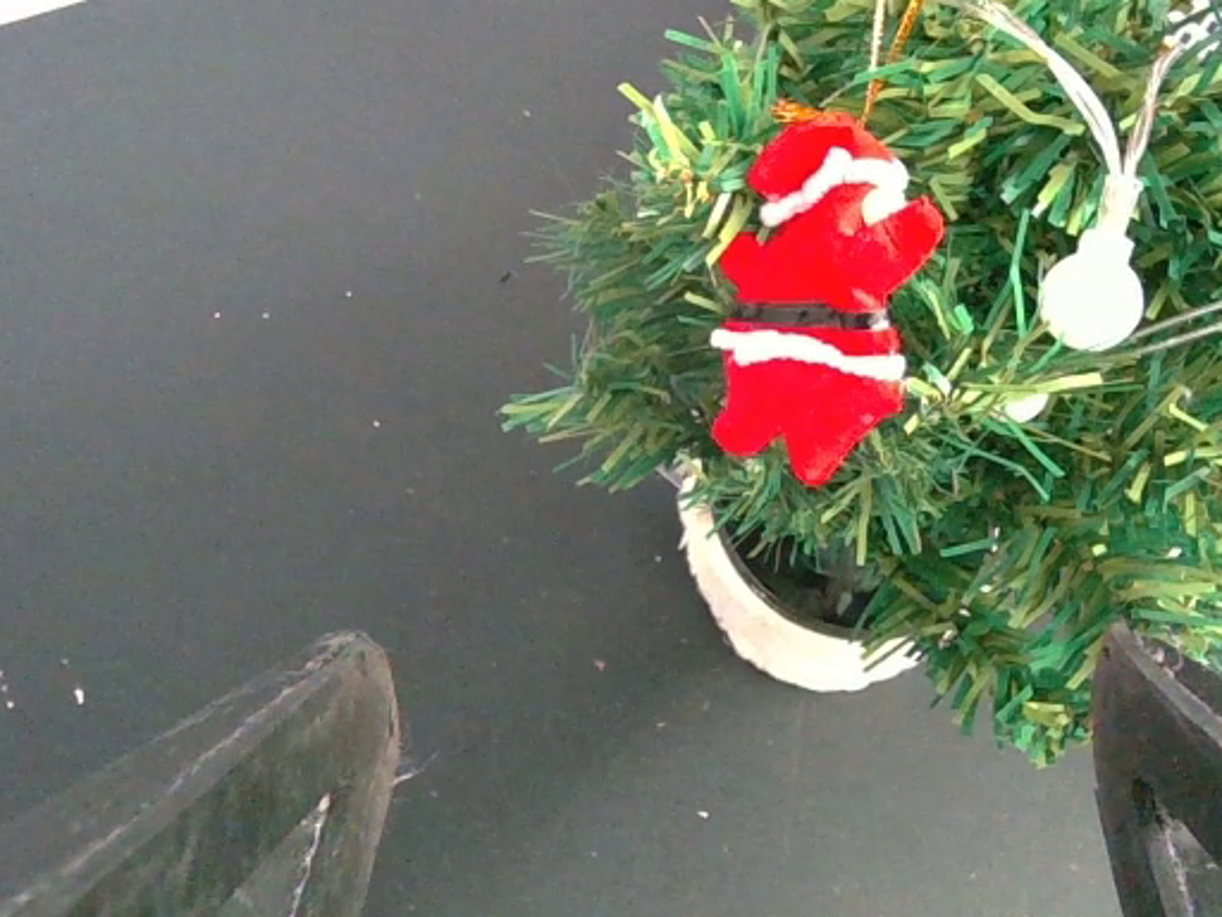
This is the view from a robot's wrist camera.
Prompt: What's the as-the-crow-flies distance from the white ball located at column 1091, row 290 to the red Santa located at column 812, row 345 in cm? Reply in plain English.
Response: As the crow flies, the white ball located at column 1091, row 290 to the red Santa located at column 812, row 345 is 4 cm.

